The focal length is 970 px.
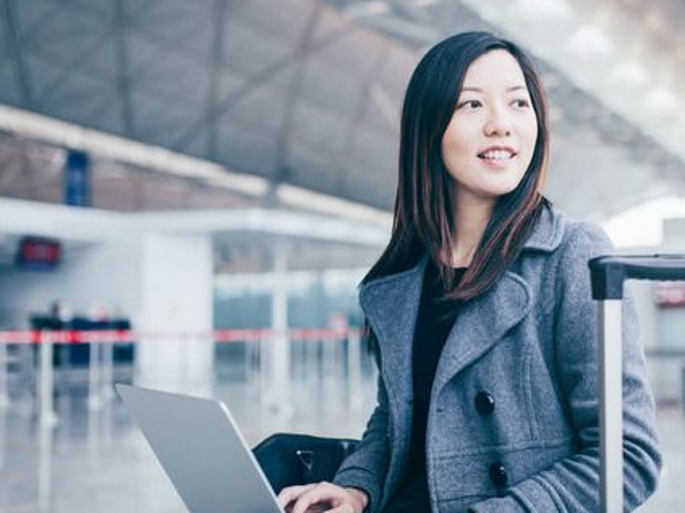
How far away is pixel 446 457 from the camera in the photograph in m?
1.88

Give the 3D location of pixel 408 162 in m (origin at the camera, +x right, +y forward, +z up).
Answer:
(0.15, 2.11, 0.21)

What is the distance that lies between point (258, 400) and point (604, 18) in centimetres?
1290

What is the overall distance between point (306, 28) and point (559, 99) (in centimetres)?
777

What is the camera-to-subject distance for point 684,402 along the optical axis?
449 inches

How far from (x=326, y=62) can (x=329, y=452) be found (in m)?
29.9

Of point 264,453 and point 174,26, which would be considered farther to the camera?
point 174,26

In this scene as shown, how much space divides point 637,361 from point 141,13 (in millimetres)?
25867

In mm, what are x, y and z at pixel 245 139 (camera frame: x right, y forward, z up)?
(-3539, 35713, 4271)

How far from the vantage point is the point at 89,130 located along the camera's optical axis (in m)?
31.5

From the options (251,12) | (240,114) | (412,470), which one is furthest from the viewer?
(240,114)

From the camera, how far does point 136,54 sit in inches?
1110

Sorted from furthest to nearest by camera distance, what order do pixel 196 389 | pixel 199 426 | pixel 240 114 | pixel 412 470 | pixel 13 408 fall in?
pixel 240 114
pixel 196 389
pixel 13 408
pixel 412 470
pixel 199 426

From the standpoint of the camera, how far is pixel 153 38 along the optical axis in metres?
27.7

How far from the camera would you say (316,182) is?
4077cm

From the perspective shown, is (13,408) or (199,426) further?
(13,408)

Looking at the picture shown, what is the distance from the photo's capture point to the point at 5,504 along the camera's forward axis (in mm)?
5869

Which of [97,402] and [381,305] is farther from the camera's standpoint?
[97,402]

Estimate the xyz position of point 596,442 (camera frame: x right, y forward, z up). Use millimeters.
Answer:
(485, 1817, -356)

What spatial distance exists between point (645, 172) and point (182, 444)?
53246 mm

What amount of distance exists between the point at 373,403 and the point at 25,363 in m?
7.94

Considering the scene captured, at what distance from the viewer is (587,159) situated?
48.3 meters

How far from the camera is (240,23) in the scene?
27.8m
